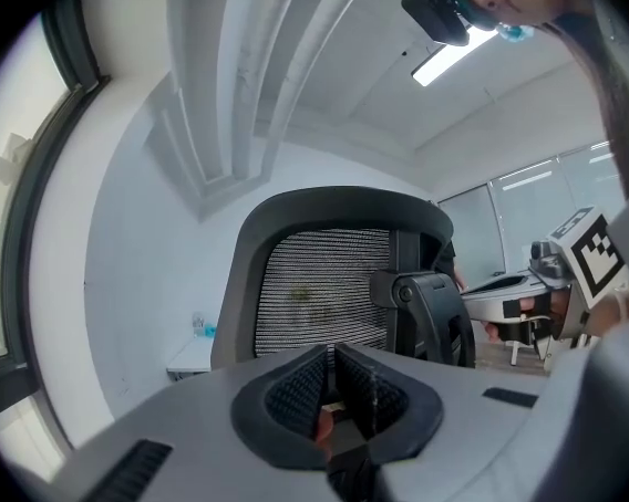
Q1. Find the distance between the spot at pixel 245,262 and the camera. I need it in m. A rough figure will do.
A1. Depth: 0.14 m.

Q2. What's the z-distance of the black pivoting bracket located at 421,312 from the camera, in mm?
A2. Roughly 105 mm from the viewpoint.

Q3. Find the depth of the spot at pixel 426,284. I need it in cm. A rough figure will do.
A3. I'd say 11 cm.

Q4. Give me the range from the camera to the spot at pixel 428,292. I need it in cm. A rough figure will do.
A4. Its depth is about 11 cm.

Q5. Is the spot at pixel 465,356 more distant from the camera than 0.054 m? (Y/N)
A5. Y

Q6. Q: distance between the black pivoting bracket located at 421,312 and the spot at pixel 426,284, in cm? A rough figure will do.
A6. Looks like 2 cm.

